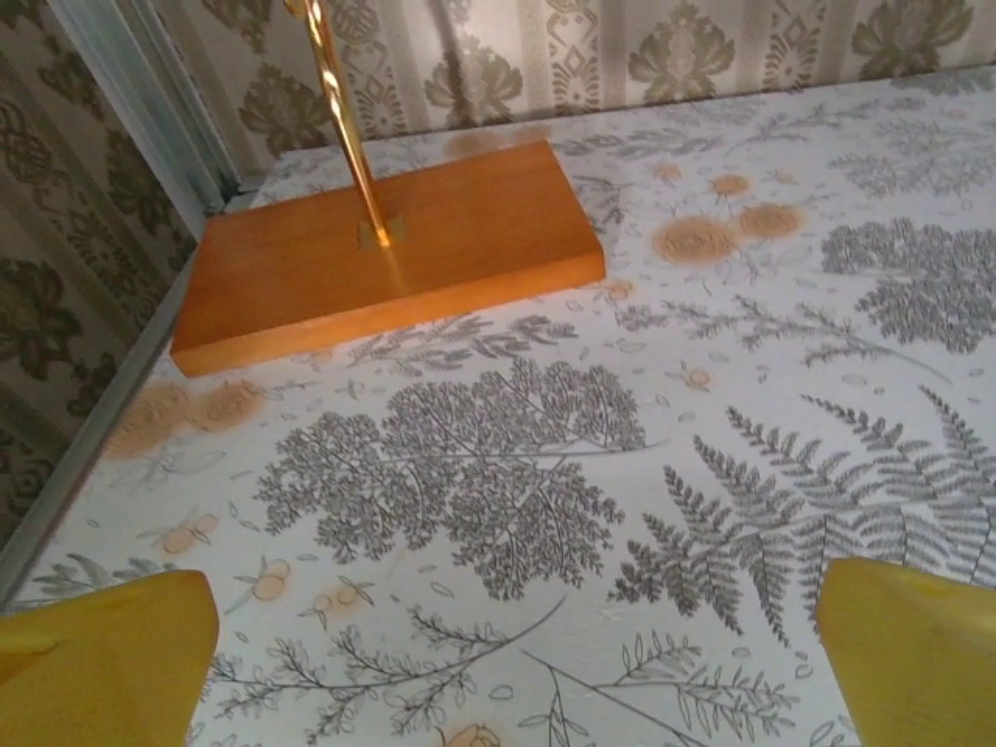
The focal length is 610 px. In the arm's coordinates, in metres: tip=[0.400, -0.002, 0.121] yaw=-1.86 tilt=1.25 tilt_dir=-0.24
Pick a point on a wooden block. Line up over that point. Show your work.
Wooden block: pixel (285, 280)
Going straight down, the gripper lands: below the picture
Gap right in the picture ≈ -0.125 m
Gap up in the picture ≈ 0.212 m
Picture right, in the arm's axes = (cos(yaw), sin(yaw)) = (cos(-1.86), sin(-1.86)) = (-0.285, -0.958)
Picture up, in the arm's axes = (-sin(yaw), cos(yaw)) = (0.958, -0.285)
Move = gap right × picture right + gap up × picture up = -0.125 × (-0.285, -0.958) + 0.212 × (0.958, -0.285) = (0.239, 0.059) m
New position = tip + move = (0.400, -0.002) + (0.239, 0.059) = (0.639, 0.057) m
Length of the move = √(0.239² + 0.059²) = 0.246 m
Lined up before the move (within 0.02 m)? 0.246 ≥ 0.02, so no
